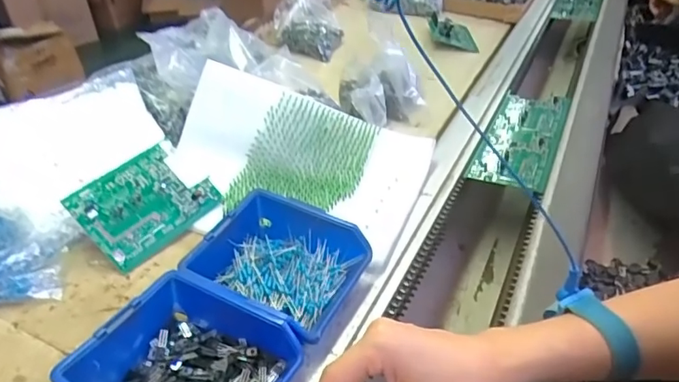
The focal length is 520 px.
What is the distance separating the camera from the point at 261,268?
465mm

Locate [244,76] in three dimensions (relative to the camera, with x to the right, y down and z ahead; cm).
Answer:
(-11.5, -13.8, 62.7)

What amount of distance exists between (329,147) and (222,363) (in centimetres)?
29.9

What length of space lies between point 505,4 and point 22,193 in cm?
94.0

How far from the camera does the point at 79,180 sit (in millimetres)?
552

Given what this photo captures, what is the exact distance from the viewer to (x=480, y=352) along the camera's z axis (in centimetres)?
32.3

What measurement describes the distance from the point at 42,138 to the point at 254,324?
32.8 cm

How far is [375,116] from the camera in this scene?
0.717 metres

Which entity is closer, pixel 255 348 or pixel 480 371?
pixel 480 371

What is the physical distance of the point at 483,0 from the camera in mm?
1092

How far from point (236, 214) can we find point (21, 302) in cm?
20.4

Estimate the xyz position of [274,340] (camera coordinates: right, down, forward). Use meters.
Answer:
(-0.049, 0.113, 0.397)

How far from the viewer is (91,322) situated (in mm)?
460

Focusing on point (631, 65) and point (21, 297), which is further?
point (631, 65)

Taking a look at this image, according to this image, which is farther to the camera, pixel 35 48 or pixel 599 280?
pixel 35 48

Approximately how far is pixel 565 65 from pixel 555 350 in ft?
3.252

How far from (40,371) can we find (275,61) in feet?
1.447

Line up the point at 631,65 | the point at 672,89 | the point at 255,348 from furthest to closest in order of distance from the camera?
1. the point at 631,65
2. the point at 672,89
3. the point at 255,348

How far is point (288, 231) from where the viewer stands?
1.659 feet

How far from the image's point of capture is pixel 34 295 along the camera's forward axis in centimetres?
47.1

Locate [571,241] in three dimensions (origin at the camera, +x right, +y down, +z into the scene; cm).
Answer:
(25.5, 5.5, 56.6)

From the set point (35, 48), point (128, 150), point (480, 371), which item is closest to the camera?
point (480, 371)

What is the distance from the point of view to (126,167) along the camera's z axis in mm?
548
